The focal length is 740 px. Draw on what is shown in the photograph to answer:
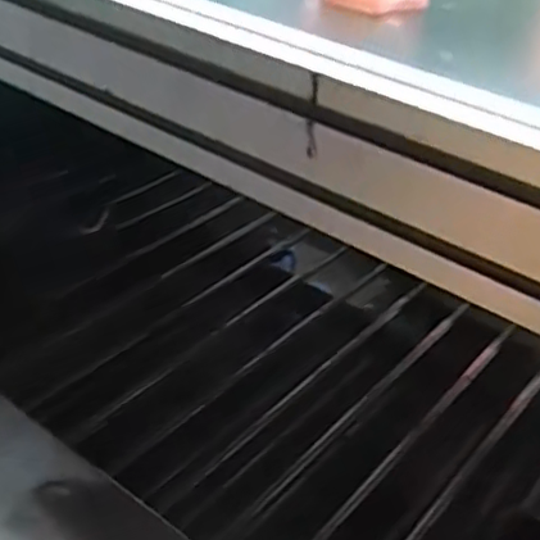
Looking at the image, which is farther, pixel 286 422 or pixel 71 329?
pixel 286 422

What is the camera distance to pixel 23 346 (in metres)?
0.846

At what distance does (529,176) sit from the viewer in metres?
0.328

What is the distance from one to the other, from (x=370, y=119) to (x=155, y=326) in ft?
1.947

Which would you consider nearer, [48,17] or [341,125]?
[341,125]

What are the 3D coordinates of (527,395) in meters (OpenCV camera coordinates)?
(0.291, 0.146, 0.859)

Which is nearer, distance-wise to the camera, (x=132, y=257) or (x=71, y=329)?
(x=71, y=329)

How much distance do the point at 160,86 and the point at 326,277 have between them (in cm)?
61.3

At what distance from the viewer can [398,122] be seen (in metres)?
0.354

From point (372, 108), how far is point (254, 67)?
0.064 m

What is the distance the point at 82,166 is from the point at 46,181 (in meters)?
0.058

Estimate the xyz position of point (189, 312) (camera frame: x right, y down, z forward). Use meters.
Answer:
(-0.103, 0.054, 0.923)

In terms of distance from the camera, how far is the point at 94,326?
88.1 centimetres

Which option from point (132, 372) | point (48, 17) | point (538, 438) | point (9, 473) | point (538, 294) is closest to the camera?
point (538, 294)

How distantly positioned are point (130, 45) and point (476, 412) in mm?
586

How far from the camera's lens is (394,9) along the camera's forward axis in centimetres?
48.4

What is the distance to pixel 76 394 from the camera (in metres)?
0.874

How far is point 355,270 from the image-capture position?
102.9cm

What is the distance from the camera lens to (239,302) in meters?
0.924

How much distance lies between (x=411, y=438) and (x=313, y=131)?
0.487 m

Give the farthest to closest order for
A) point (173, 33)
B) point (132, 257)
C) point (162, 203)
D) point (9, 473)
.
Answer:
1. point (162, 203)
2. point (132, 257)
3. point (9, 473)
4. point (173, 33)

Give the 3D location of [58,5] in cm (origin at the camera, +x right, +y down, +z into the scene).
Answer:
(-12.8, -15.7, 45.3)

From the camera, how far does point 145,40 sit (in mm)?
424
